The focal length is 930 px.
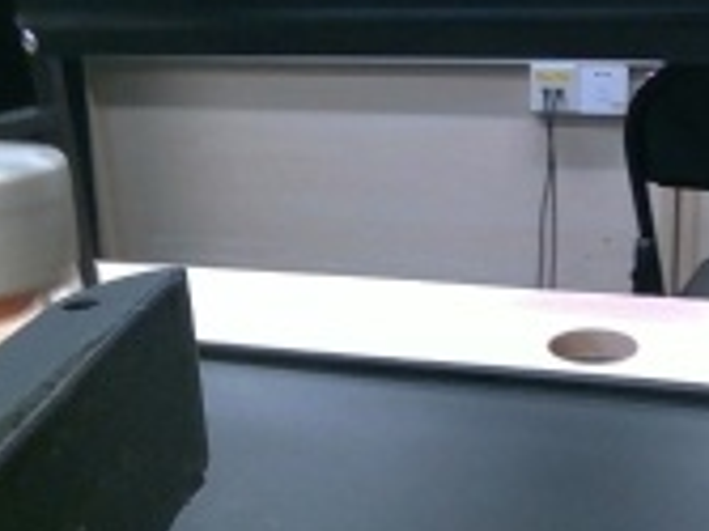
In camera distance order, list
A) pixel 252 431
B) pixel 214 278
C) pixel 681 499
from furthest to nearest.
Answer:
pixel 214 278 → pixel 252 431 → pixel 681 499

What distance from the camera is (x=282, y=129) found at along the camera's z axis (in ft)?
6.230

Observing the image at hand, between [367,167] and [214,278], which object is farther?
[367,167]

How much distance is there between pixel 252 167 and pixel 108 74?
14.17 inches

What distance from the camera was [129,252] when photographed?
213.5 cm

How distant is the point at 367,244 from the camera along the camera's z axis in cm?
189.6

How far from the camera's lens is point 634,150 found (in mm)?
1086

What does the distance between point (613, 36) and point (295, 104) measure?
155.0 cm

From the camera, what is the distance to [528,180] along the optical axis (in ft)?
5.646

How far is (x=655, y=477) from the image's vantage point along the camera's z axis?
0.382m

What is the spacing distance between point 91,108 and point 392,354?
5.426 ft

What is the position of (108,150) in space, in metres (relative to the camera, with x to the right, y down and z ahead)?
(-0.503, -0.242, 2.083)

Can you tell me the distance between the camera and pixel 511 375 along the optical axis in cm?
47.2

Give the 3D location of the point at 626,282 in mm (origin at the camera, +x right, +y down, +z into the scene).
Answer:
(515, 33, 1703)

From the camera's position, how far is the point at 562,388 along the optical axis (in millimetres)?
463

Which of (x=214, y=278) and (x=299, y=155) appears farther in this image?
(x=299, y=155)

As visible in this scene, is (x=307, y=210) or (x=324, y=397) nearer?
(x=324, y=397)

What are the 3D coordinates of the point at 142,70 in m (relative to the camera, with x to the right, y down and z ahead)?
(-0.417, -0.397, 1.990)

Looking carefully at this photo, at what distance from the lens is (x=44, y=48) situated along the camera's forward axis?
1.522 ft

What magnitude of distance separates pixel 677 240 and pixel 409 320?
3.830 ft

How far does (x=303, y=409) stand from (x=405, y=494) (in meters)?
0.096

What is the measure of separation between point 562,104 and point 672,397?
1.280m

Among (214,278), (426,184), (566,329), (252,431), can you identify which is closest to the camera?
(252,431)
